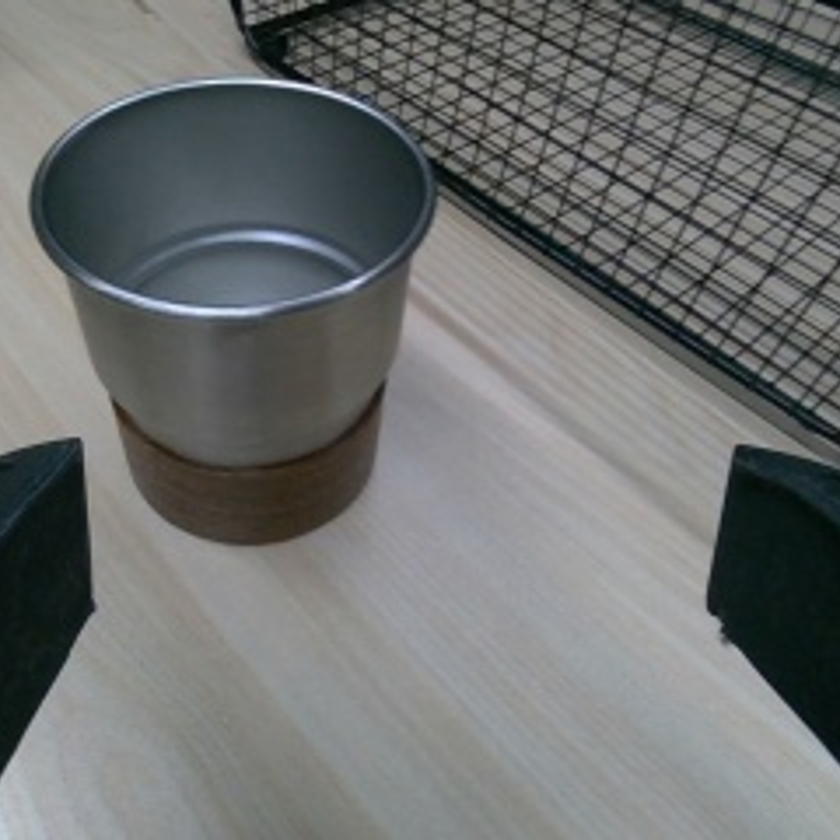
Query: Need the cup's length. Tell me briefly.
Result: 0.105 meters, roughly.
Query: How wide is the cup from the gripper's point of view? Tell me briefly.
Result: Roughly 0.069 meters.
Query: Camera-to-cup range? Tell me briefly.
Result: Looks like 0.192 meters.
